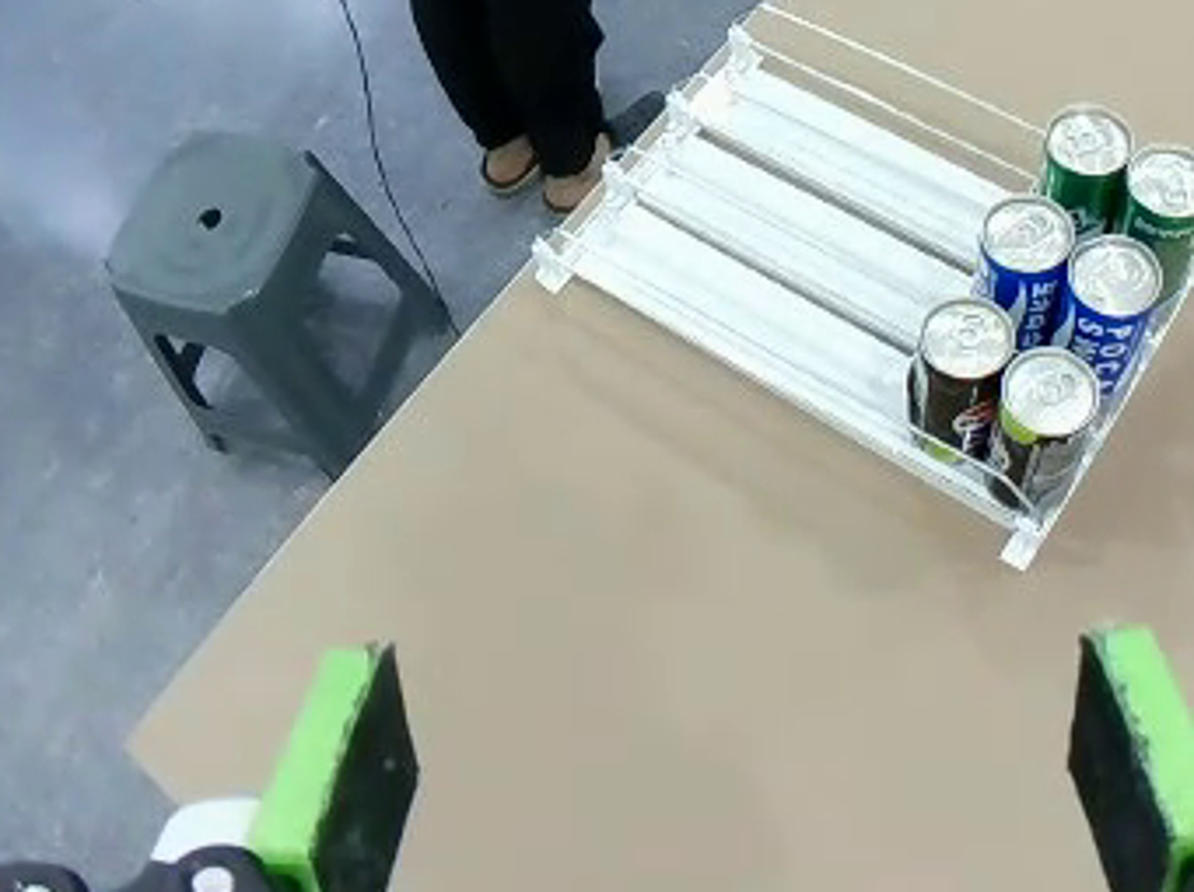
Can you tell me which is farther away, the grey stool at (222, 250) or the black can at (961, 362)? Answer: The grey stool, it's more distant.
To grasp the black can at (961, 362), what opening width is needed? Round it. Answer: 5 centimetres wide.
